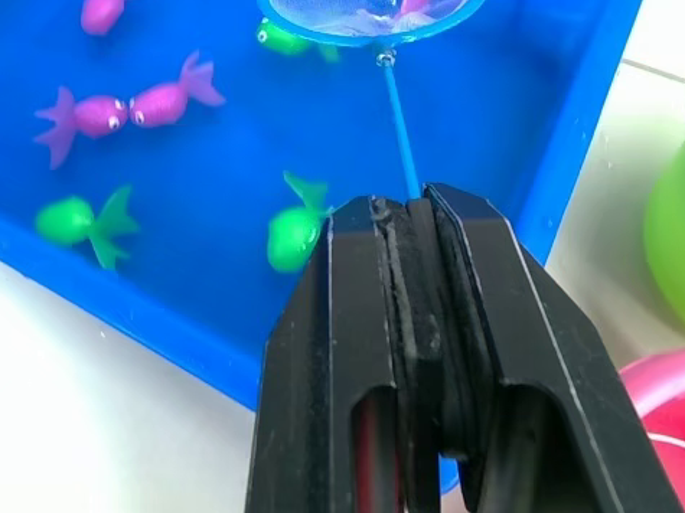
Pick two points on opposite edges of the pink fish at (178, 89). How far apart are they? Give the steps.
Physical size ≈ 3.7 cm
Edge pixels: (130, 108), (212, 77)
Size in pixels = √((212 - 130)² + (108 - 77)²) = 88 px
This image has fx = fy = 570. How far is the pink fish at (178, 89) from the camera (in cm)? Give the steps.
Distance = focal length · physical size / size in pixels = 570 · 3.7 / 88 = 24.0 cm
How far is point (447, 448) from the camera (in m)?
0.062
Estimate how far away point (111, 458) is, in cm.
20.9
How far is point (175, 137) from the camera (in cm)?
24.0
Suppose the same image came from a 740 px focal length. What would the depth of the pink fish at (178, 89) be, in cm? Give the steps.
Distance = focal length · physical size / size in pixels = 740 · 3.7 / 88 = 31.1 cm
